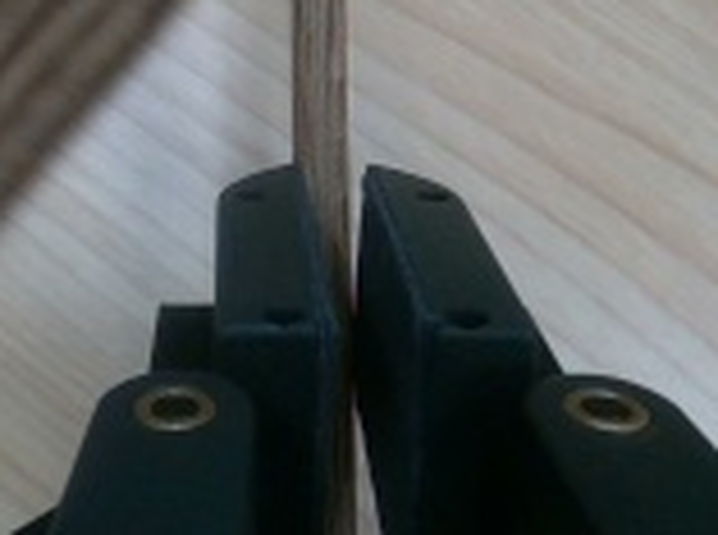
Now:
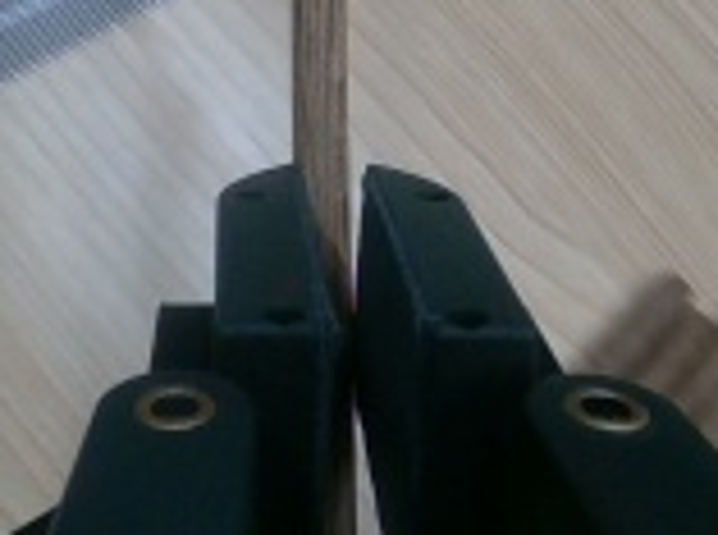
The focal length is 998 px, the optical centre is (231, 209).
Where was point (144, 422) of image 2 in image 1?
on the gripper
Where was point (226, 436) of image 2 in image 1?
on the gripper
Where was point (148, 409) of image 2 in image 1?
on the gripper
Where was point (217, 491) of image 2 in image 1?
on the gripper
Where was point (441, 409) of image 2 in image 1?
on the gripper
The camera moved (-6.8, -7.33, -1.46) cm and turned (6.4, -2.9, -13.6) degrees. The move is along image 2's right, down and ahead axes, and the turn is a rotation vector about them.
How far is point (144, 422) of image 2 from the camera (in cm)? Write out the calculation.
In image 1: it moves with the camera, so can't triangulate
Estimated depth: about 7.1 cm
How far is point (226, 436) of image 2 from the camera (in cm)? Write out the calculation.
In image 1: it moves with the camera, so can't triangulate
Estimated depth: about 7.0 cm
